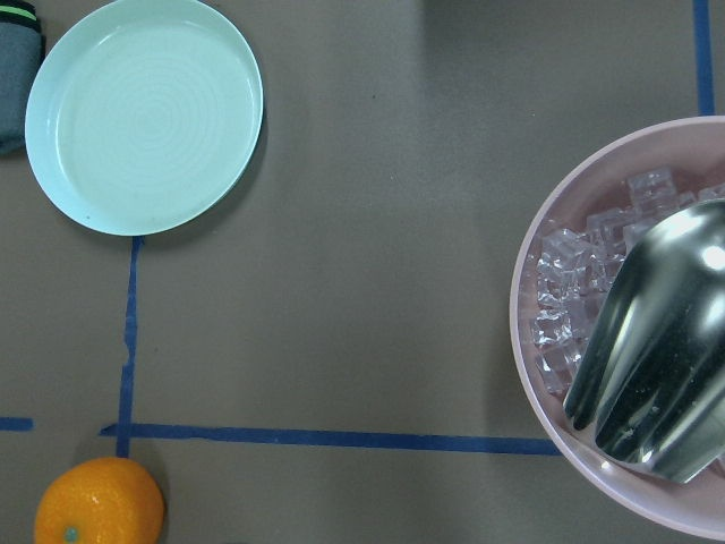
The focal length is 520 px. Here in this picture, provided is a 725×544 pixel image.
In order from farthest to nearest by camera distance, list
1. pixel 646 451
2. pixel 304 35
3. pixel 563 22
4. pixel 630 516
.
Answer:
1. pixel 304 35
2. pixel 563 22
3. pixel 630 516
4. pixel 646 451

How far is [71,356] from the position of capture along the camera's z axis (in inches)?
15.35

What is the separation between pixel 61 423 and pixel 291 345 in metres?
0.182

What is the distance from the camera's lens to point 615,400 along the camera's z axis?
0.894 ft

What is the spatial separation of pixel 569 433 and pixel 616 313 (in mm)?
68

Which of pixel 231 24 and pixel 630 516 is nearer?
pixel 630 516

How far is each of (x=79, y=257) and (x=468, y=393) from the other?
1.000 feet

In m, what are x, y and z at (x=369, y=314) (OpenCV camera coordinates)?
(0.004, 0.031, 0.366)

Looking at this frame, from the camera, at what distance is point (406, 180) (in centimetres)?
37.4

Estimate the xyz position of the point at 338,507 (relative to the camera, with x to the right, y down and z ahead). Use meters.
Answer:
(-0.017, 0.159, 0.353)

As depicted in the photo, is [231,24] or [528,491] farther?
[231,24]

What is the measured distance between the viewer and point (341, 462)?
0.356 meters

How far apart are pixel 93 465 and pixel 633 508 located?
0.317m

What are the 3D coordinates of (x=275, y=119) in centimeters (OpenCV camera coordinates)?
(-6.6, -11.3, 39.3)

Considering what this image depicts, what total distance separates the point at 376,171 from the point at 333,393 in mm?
160

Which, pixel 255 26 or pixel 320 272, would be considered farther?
pixel 255 26

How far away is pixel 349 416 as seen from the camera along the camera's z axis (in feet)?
1.178

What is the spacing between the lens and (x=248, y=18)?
406 millimetres

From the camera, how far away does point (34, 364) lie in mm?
393

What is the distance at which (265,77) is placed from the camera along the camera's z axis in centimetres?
39.8

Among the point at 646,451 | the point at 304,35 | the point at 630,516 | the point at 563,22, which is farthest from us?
the point at 304,35

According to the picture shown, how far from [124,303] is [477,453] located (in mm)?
275

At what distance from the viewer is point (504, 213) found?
0.362 m
